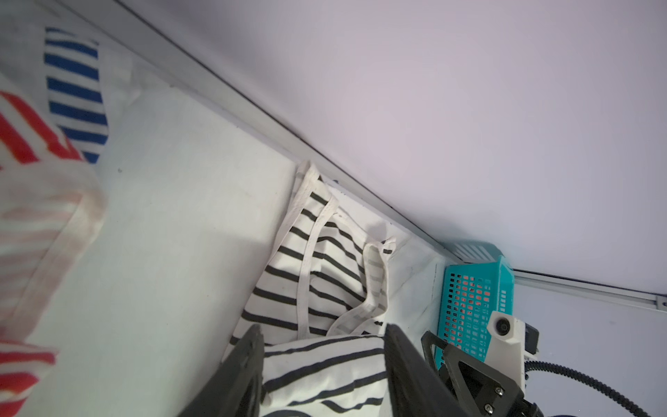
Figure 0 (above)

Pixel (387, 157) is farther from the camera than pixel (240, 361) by 13.8 centimetres.
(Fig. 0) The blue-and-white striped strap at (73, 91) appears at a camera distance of 10.8 centimetres.
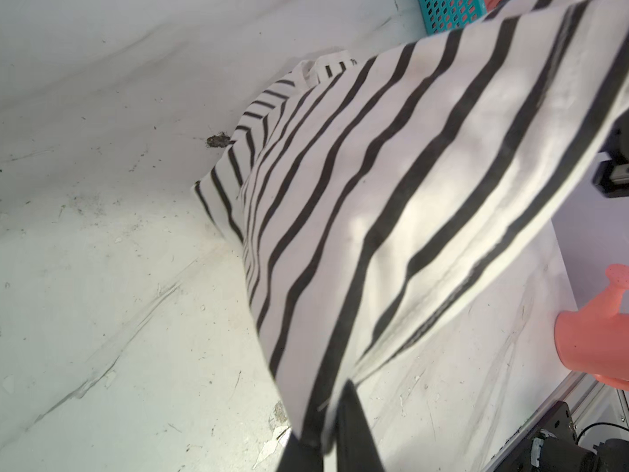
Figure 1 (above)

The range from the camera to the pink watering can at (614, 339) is 42.0 centimetres.
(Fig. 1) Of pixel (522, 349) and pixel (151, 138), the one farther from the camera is pixel (522, 349).
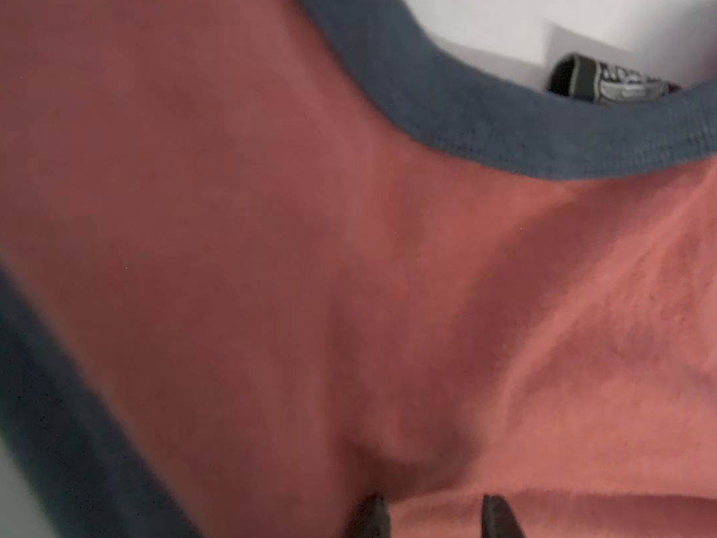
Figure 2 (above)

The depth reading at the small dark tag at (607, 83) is 10.4 centimetres.
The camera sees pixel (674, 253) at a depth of 11.4 centimetres.
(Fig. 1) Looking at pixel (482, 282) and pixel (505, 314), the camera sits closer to pixel (482, 282).
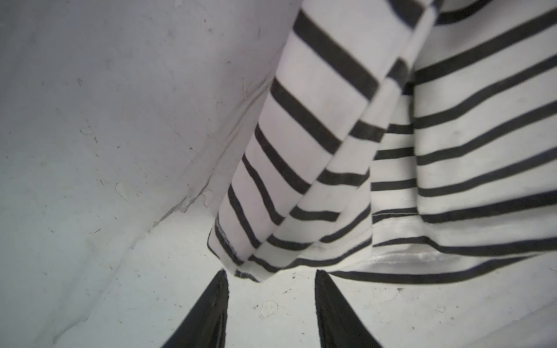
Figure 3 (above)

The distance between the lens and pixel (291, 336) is 15.6 centimetres.
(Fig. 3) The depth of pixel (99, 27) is 10.1 centimetres.
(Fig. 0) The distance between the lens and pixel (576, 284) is 56.7 centimetres.
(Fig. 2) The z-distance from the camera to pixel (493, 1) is 9.4 centimetres.
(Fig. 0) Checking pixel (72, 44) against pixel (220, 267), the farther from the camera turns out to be pixel (220, 267).
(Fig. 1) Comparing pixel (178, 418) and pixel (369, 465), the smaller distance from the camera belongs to pixel (369, 465).
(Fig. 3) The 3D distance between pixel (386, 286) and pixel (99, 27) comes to 22.8 centimetres.
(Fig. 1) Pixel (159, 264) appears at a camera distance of 25.9 centimetres.
